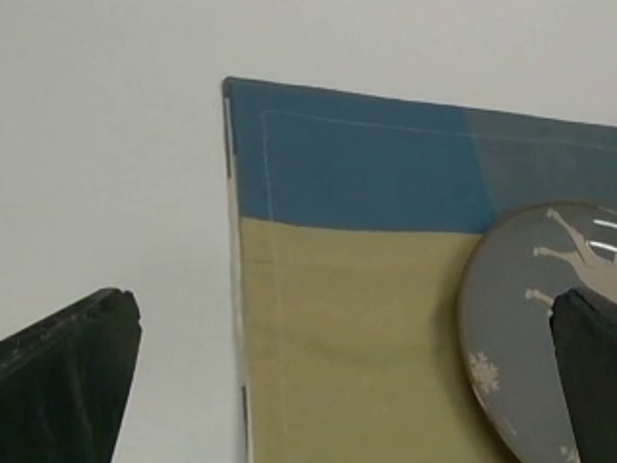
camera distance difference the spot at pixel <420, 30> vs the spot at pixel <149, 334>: 7 in
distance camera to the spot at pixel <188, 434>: 15 in
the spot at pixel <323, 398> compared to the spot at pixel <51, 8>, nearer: the spot at pixel <323, 398>
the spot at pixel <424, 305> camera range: 18 in
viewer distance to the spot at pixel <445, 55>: 23 in
